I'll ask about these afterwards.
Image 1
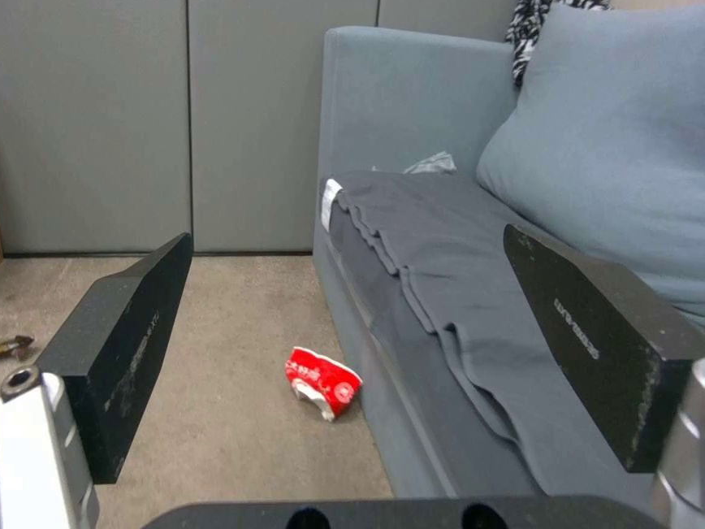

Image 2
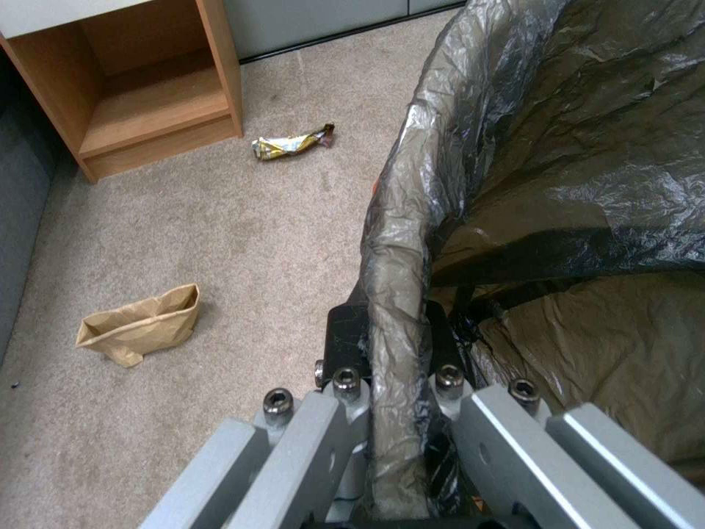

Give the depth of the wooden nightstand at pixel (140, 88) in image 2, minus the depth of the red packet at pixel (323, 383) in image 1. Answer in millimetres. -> 194
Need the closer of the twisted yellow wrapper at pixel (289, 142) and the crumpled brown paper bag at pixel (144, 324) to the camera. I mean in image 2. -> crumpled brown paper bag
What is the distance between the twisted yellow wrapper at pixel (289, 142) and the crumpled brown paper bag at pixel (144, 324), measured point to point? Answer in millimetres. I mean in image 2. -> 474
